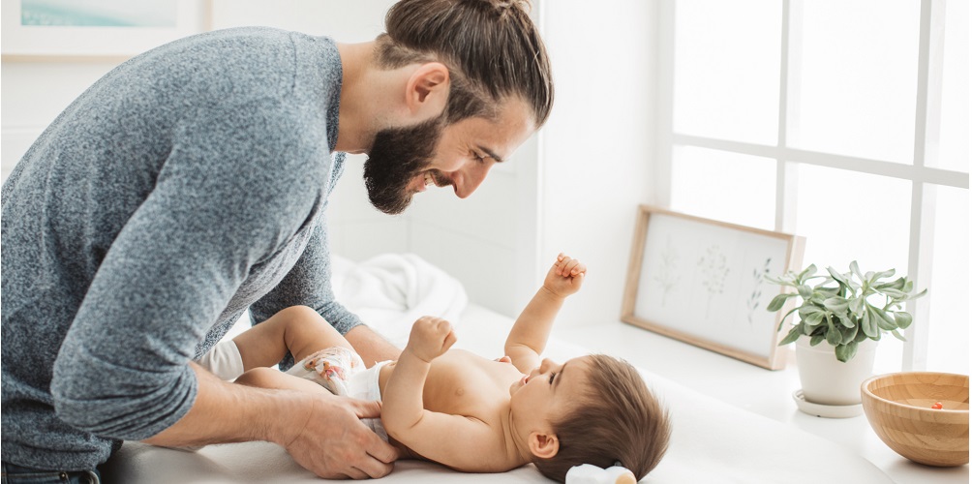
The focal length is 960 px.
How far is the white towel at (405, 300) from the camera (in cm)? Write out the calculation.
Endpoints: (340, 257), (455, 325)
True size ≈ 35.9 cm
Apparent size = √((455 - 340)² + (325 - 257)²) = 134 px
Distance from the camera = focal length × true size / apparent size = 960 × 35.9 / 134 = 257.2 cm
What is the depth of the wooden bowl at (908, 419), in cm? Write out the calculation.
Endpoints: (863, 409), (968, 409)
True size ≈ 17.2 cm
Apparent size = 968 - 863 = 105 px
Distance from the camera = focal length × true size / apparent size = 960 × 17.2 / 105 = 157.3 cm
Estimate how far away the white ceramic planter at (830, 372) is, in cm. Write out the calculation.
Endpoints: (796, 363), (874, 363)
True size ≈ 15.3 cm
Apparent size = 874 - 796 = 78 px
Distance from the camera = focal length × true size / apparent size = 960 × 15.3 / 78 = 188.3 cm
